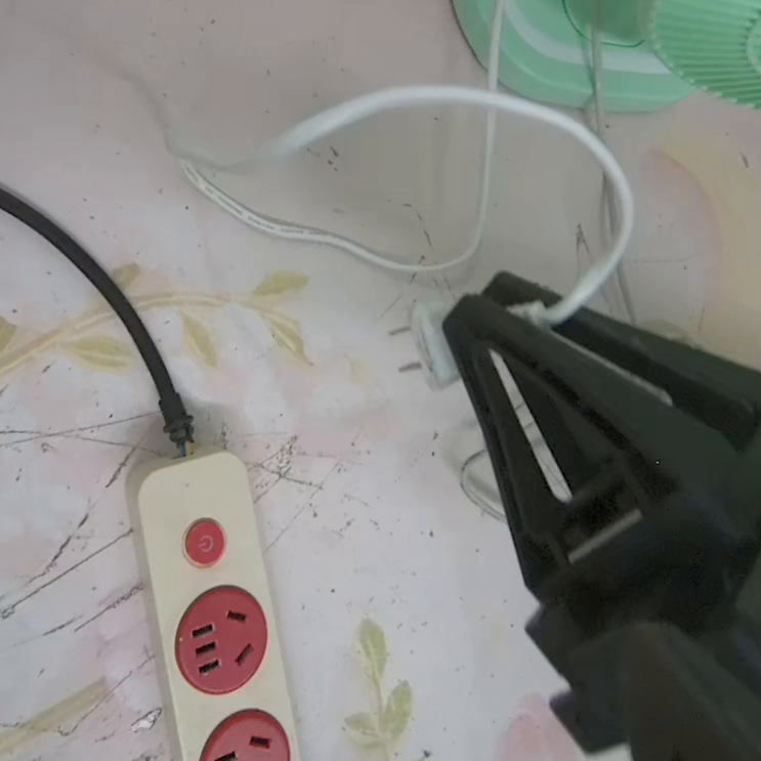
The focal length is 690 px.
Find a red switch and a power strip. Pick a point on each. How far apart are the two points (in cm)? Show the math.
Red switch: pixel (205, 535), depth ≈ 27.0 cm
Power strip: pixel (219, 649), depth ≈ 26.8 cm
Difference across the image ≈ 4.2 cm
Depth difference = 27.0 - 26.8 = 0.2 cm
Straight-line distance = √(difference across the image² + depth difference²) = √(4.2² + 0.2²) = 4.2 cm
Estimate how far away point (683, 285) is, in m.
0.411
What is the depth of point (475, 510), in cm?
34.3
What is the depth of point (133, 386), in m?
0.298
